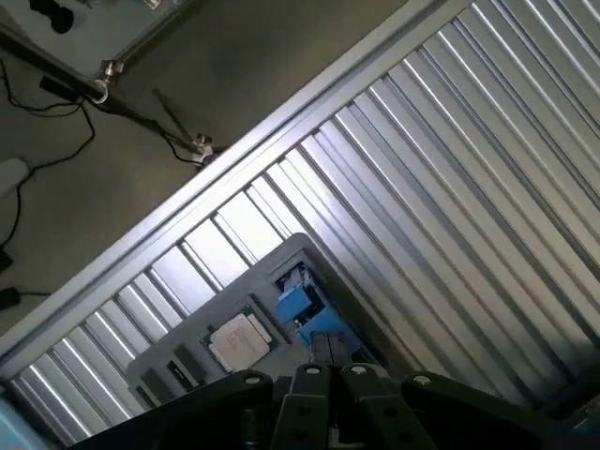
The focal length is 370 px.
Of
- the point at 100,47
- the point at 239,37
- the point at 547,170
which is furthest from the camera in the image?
the point at 239,37

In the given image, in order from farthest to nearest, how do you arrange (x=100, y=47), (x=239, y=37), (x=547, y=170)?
(x=239, y=37), (x=100, y=47), (x=547, y=170)

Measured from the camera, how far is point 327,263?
33.1cm

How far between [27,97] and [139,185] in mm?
466

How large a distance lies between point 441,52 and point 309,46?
913mm

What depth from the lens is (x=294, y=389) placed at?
0.320ft

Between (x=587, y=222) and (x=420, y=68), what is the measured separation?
205 mm

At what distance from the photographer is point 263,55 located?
3.762 ft

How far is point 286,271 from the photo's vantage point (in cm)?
29.1

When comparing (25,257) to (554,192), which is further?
(25,257)

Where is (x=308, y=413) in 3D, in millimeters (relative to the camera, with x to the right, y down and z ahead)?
(2, 43, 85)

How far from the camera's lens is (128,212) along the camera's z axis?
1.159m

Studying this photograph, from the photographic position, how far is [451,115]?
331mm

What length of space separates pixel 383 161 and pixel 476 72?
0.385 ft

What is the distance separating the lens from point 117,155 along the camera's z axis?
1160mm

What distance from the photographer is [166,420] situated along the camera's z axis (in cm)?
8.5

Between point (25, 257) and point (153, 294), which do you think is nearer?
point (153, 294)

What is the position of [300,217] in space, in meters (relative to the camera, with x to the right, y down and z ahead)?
(0.001, -0.010, 0.335)

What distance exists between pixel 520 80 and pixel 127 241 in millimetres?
386

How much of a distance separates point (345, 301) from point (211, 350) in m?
0.125

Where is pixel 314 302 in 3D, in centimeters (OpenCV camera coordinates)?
(0.8, 3.7, 18.8)

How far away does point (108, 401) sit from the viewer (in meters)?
0.338

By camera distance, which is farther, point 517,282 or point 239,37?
point 239,37
